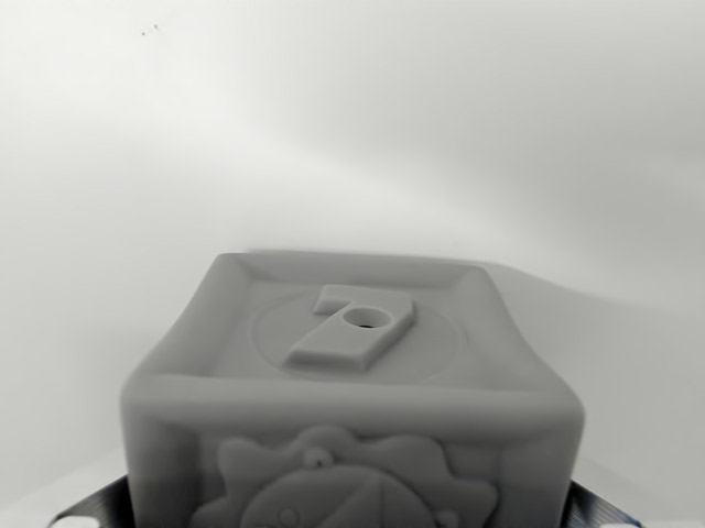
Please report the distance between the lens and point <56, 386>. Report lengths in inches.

4.9

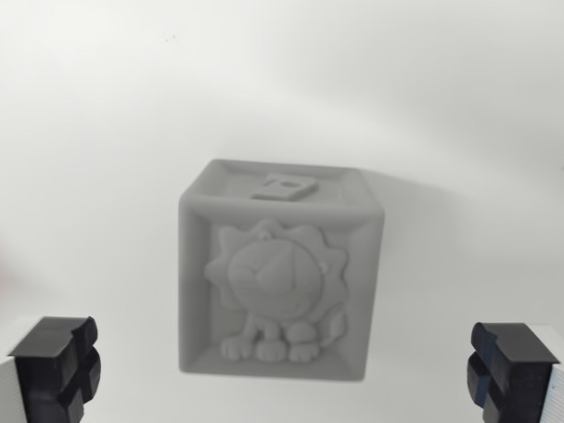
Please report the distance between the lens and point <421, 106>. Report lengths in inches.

6.5

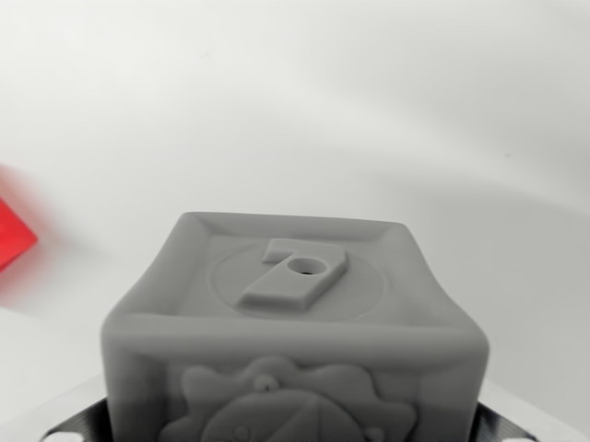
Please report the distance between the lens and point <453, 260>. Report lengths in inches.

9.3

